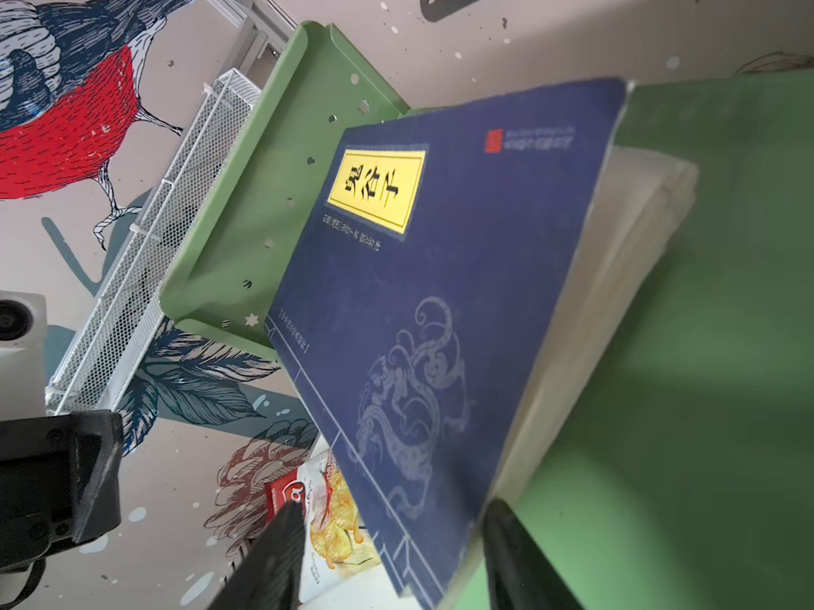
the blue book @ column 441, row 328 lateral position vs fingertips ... right: 0.6 inches
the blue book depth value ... 4.8 inches
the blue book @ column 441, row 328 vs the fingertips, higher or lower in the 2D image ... higher
